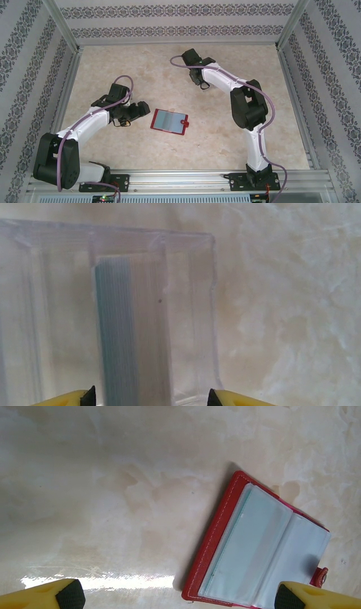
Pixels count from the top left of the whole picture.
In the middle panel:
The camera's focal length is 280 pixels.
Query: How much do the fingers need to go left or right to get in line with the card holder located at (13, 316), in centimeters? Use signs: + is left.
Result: 6.8
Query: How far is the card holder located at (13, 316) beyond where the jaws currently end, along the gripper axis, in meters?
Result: 0.053
